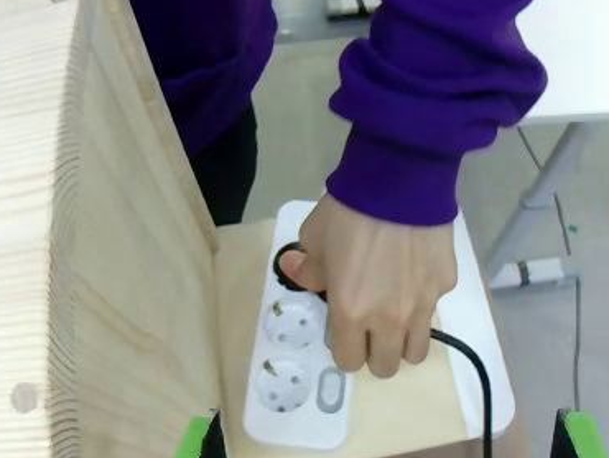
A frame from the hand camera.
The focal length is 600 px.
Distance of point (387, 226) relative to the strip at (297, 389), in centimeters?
12.5 centimeters
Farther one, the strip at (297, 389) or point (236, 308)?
point (236, 308)
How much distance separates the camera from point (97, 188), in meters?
0.199 meters
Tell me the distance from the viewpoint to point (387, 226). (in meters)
0.338 meters
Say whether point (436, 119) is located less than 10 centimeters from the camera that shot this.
no
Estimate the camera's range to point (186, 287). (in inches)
13.5 inches
